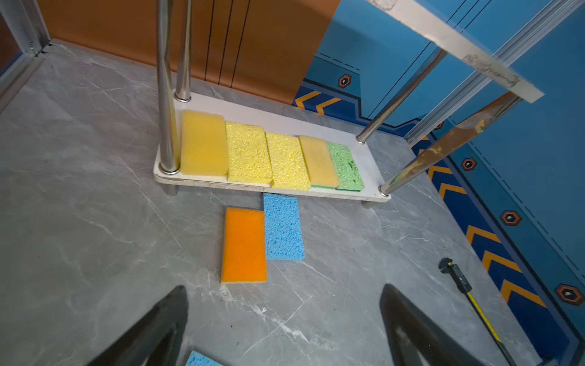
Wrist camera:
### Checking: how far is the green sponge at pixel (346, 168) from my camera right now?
About 45.6 cm

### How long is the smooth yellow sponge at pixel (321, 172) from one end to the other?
About 11.5 cm

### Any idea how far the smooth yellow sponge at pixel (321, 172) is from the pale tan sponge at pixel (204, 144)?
About 22.5 cm

